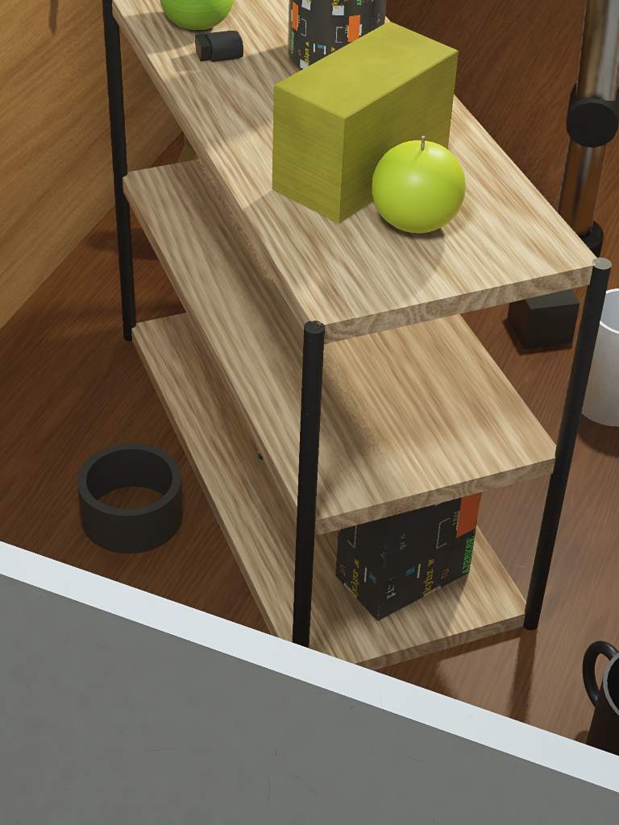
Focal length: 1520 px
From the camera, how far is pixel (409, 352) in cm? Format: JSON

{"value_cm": 125}

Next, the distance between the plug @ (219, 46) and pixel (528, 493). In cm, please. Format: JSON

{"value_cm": 50}

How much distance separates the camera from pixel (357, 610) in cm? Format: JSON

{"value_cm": 128}

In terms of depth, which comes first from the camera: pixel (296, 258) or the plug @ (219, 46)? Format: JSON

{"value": "pixel (296, 258)"}

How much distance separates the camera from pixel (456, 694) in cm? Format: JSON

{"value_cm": 124}

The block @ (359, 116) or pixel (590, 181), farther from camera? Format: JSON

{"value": "pixel (590, 181)"}

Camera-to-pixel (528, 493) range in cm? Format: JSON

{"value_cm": 142}

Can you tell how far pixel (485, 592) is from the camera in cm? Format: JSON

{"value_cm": 130}

